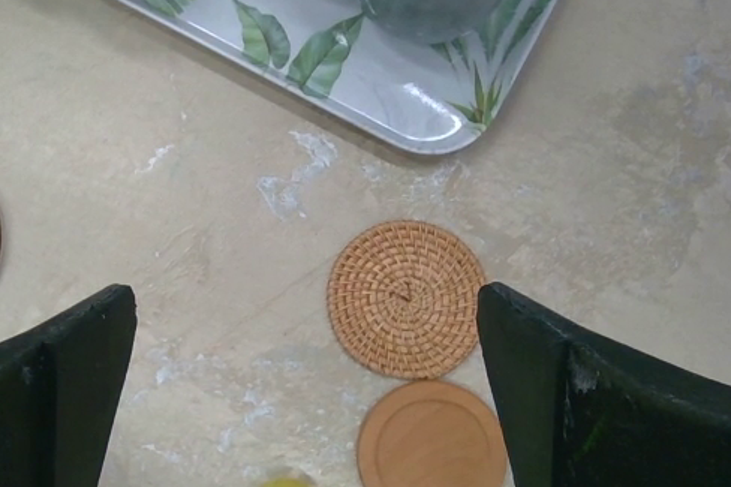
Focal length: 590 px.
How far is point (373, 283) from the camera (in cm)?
36.6
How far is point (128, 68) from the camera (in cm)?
38.2
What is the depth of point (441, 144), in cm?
37.0
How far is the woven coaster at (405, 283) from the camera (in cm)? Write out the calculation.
Actual size ≈ 9.5 cm
Edge pixels: (395, 375), (413, 222)
Size in the image = √((413 - 395)² + (375 - 222)²) = 154 px
Depth = focal length × actual size / size in the image = 590 × 9.5 / 154 = 36.4 cm
